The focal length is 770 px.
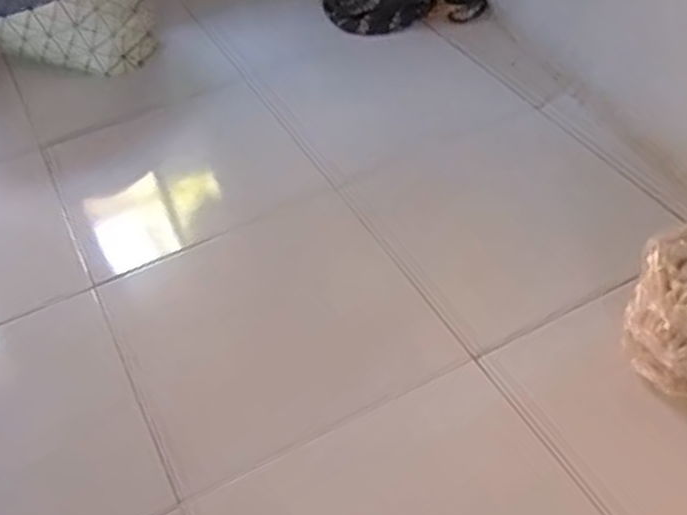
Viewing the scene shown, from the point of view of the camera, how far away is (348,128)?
5.135ft

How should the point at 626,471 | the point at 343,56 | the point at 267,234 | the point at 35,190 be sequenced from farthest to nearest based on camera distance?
1. the point at 343,56
2. the point at 35,190
3. the point at 267,234
4. the point at 626,471

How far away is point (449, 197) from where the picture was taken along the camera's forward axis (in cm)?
129.7

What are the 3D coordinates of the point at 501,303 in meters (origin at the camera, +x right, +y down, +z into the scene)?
(0.267, 0.077, 1.291)

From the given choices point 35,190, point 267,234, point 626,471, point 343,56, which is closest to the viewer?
point 626,471

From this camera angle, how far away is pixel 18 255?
5.202 ft

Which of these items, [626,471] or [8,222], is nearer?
[626,471]

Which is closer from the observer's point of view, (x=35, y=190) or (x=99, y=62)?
(x=35, y=190)

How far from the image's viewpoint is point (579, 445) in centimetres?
86.5

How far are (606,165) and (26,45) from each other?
43.57 inches

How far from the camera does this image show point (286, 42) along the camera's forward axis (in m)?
1.586

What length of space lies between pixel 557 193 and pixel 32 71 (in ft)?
3.501

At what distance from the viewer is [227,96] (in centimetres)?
148.9

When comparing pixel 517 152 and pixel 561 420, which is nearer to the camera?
pixel 561 420

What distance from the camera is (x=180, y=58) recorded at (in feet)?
5.001

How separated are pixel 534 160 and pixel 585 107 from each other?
12.6 cm

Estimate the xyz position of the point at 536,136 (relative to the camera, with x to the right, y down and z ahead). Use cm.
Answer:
(33.5, -20.9, 132.7)

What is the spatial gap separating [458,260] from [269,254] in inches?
12.50

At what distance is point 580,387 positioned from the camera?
88.1cm

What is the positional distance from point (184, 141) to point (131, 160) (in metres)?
0.108

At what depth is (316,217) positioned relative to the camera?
125.5cm

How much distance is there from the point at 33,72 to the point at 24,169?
286mm

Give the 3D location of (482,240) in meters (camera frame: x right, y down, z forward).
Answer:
(0.236, -0.029, 1.301)
